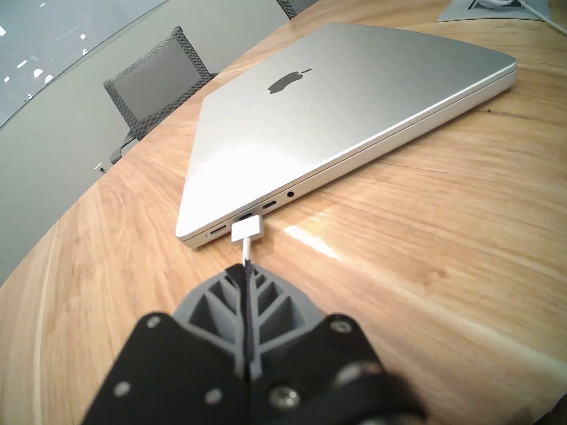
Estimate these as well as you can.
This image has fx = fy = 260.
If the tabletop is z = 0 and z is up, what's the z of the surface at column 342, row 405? 0.033 m
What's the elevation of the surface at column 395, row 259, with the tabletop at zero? 0.000 m
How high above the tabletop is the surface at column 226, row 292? 0.022 m
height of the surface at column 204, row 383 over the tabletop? 0.043 m
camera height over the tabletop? 0.096 m
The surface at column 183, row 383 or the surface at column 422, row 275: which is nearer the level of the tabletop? the surface at column 422, row 275
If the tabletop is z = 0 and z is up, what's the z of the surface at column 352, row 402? 0.032 m
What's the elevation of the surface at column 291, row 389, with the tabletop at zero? 0.034 m
